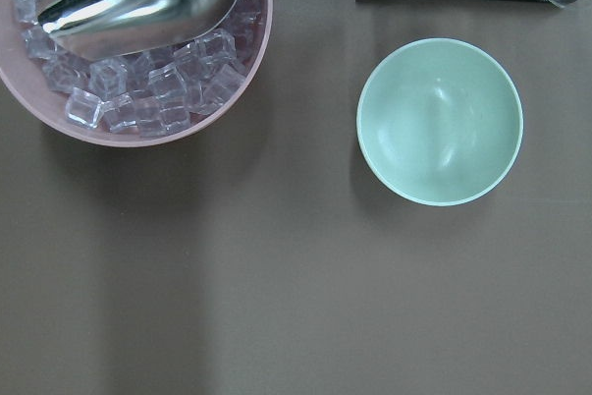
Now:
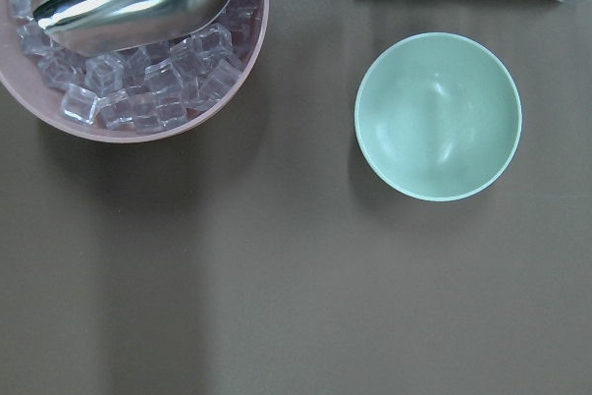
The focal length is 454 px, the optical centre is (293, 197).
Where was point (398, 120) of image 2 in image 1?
[399, 124]
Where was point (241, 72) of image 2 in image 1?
[244, 76]
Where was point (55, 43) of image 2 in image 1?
[59, 47]
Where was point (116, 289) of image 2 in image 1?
[118, 291]
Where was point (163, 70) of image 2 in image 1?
[167, 74]
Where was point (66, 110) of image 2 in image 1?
[70, 114]
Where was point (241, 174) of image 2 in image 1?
[243, 177]
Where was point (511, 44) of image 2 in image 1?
[512, 50]
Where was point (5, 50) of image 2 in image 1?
[10, 54]
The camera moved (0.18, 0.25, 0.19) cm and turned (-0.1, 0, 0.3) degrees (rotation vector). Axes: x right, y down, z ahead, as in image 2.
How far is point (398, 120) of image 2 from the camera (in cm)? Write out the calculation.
Match in image 1: (399, 124)
Lens distortion: small
Without the rotation = (399, 124) rotated by (0.1, 0, -0.3) degrees = (399, 123)
Parallax in y = 123 - 120 = 3 px, too small to triangulate
Estimated depth ≈ 41.1 cm
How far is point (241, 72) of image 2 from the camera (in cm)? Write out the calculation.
Match in image 1: (244, 76)
Lens distortion: small
Without the rotation = (244, 76) rotated by (0.1, 0, -0.3) degrees = (243, 75)
Parallax in y = 75 - 72 = 3 px, too small to triangulate
Estimated depth ≈ 34.2 cm
